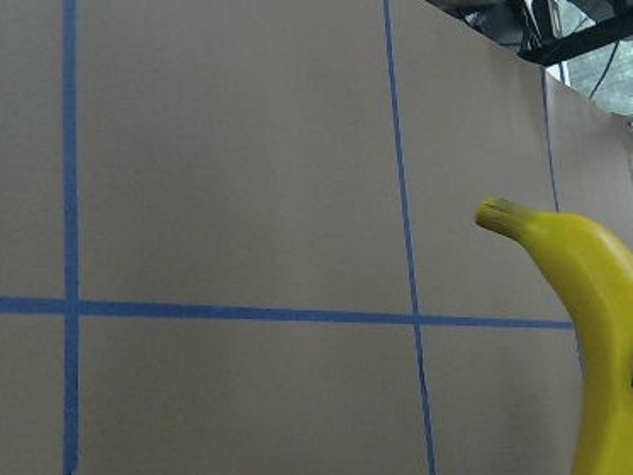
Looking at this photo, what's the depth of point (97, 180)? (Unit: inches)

21.4 in

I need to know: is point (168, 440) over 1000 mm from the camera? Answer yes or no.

No

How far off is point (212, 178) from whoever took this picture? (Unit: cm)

62.6 cm

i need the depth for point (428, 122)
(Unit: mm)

901 mm

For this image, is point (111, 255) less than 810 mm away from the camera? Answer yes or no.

Yes

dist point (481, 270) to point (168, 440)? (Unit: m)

0.490 m

